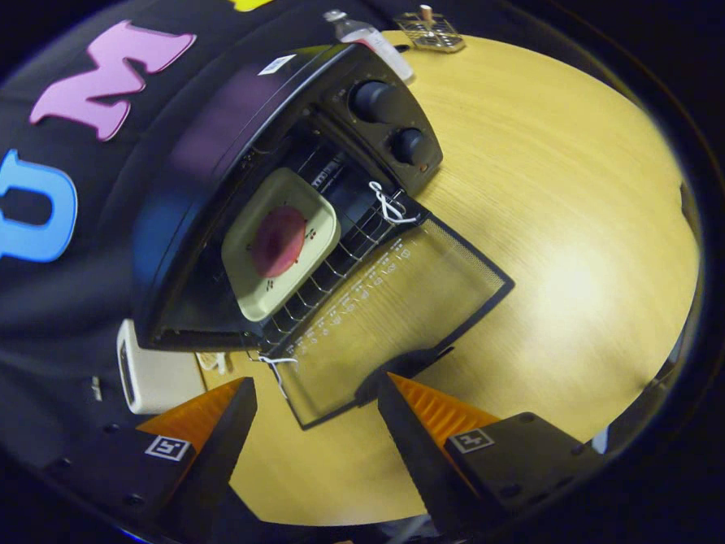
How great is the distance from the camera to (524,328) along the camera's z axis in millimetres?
210

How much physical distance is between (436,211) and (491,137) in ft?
0.44

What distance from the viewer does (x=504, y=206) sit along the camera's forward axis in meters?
0.24

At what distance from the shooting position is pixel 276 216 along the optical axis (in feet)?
0.93

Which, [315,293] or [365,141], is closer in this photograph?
[365,141]

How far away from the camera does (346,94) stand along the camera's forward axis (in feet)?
0.43

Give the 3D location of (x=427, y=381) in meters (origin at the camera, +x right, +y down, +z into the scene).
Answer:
(0.070, 0.124, 0.243)

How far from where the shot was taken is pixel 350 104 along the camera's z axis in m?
0.14

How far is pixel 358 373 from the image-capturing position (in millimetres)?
279

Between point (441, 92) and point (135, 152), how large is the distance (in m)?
0.64

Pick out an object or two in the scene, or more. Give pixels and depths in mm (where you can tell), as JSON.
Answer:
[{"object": "wooden table", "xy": [556, 241]}, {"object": "cream square plate", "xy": [251, 277], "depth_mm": 285}, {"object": "toaster oven", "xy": [239, 176], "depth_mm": 138}, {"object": "wire rack", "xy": [345, 249]}, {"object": "bottle", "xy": [369, 41]}]

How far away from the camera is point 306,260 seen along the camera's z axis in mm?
244

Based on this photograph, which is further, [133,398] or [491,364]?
[133,398]

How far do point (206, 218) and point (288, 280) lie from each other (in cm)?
11.8

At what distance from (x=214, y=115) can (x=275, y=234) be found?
163 mm

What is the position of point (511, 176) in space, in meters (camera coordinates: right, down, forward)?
(0.166, -0.114, 0.237)

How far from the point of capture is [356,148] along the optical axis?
0.564 feet

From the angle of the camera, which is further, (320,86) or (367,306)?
(367,306)
